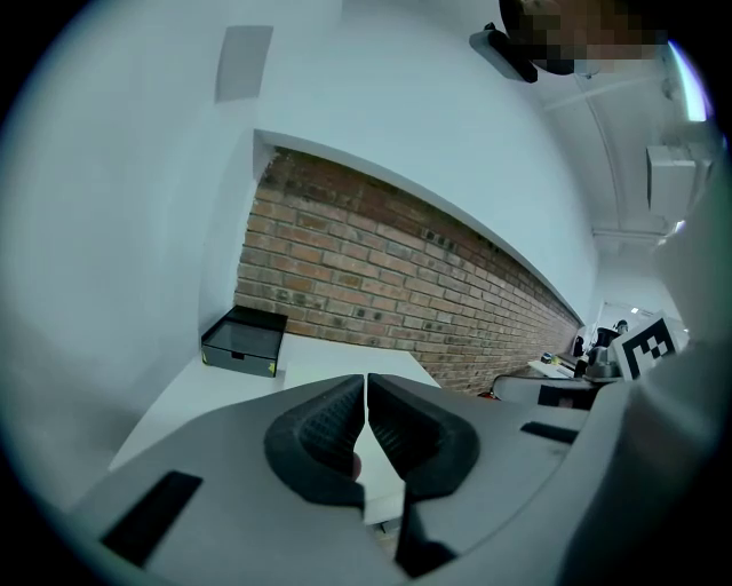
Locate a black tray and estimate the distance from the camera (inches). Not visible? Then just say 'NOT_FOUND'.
(245, 340), 19.6 inches

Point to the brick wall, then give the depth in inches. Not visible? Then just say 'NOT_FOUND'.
(399, 286), 35.1 inches

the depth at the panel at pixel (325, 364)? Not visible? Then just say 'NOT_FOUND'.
roughly 25.5 inches

